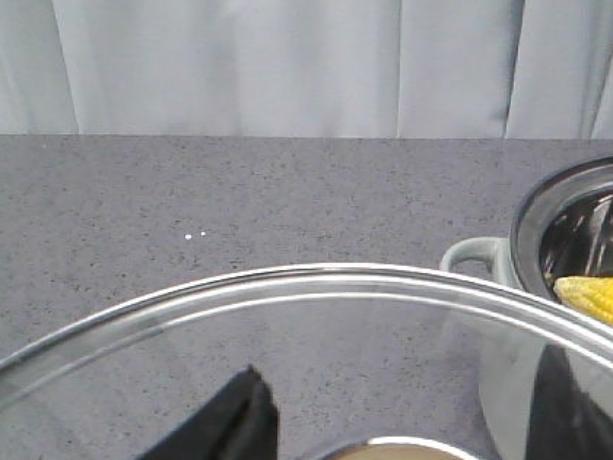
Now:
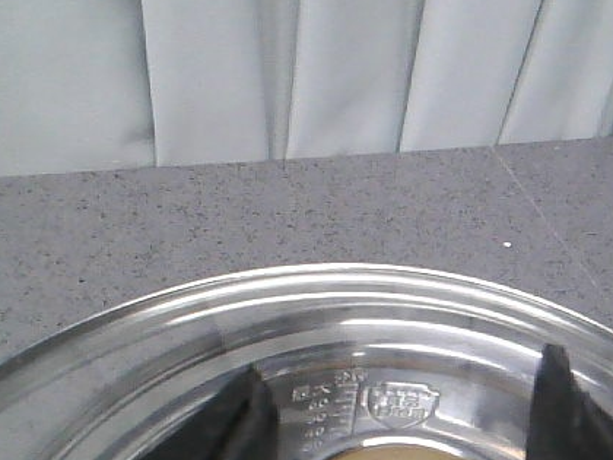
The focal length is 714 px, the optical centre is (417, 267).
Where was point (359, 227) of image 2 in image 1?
out of view
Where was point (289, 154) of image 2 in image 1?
[594, 135]
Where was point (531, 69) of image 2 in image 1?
out of view
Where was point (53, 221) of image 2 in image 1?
[448, 163]
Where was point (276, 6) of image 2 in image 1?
[603, 26]
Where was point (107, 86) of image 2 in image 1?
[487, 80]
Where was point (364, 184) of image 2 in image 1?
out of view
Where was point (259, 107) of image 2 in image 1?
[579, 98]
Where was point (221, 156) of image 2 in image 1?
[547, 134]
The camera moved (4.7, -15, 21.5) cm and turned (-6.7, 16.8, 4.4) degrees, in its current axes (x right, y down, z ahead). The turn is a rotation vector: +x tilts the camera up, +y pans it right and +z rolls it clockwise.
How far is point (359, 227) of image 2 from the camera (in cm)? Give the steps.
Match in image 1: out of view, so can't triangulate
Depth by eye ≈ 50.7 cm
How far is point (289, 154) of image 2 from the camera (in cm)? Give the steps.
Match in image 1: (594, 135)
Lens distortion: small
With the camera's turn undone = (594, 135) rotated by (6.7, -16.8, -4.4) degrees = (369, 45)
Shift in y = 45 - 154 = -109 px
Pixels from centre = 45 - 267 = -222 px
Depth = (focal length * move down - pixels from centre * move ahead) / shift = (714 * (-15) - (-222) * 21.5) / (-109) = (-10710 - (-4773)) / (-109) = -5937 / (-109) = 54.5 cm
